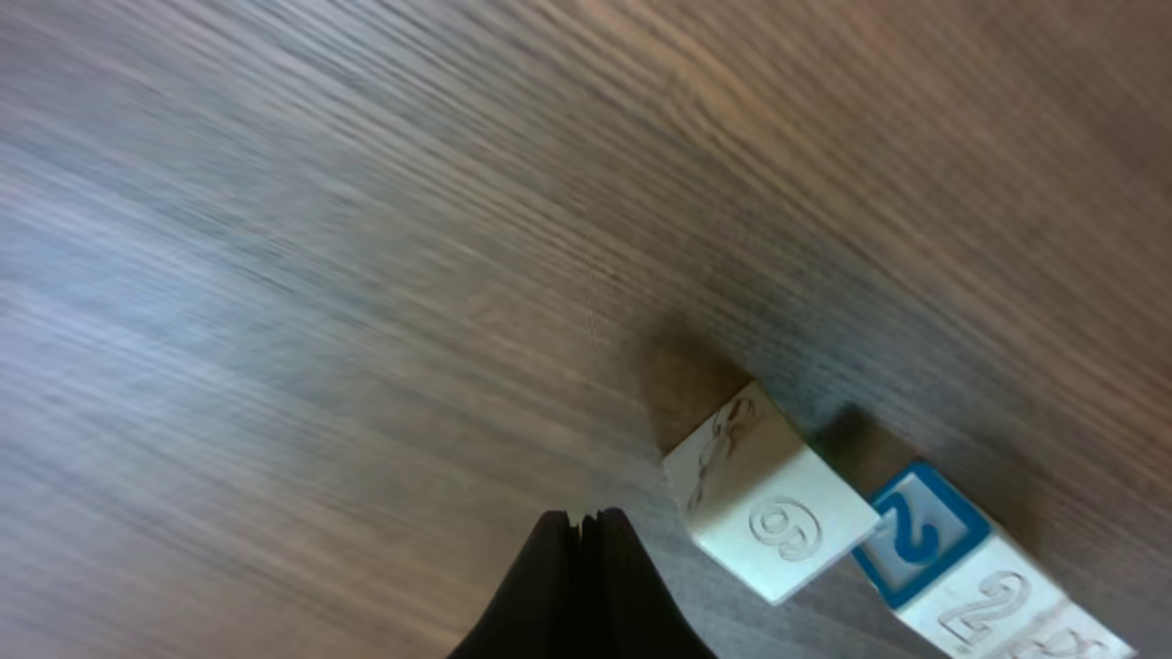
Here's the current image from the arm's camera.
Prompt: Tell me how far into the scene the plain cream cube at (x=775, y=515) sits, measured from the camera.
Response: Around 11.9 centimetres.

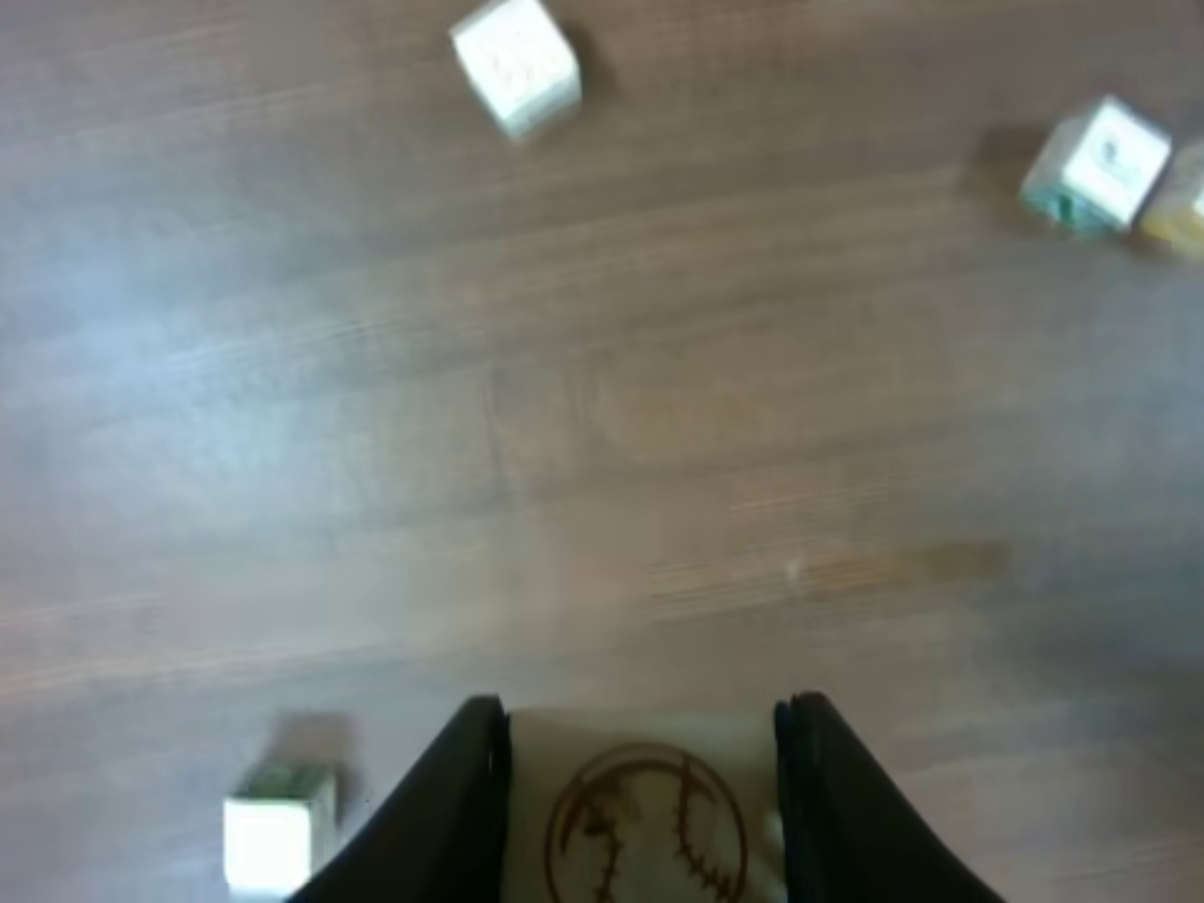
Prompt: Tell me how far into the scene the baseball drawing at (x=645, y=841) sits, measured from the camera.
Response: Around 8.1 centimetres.

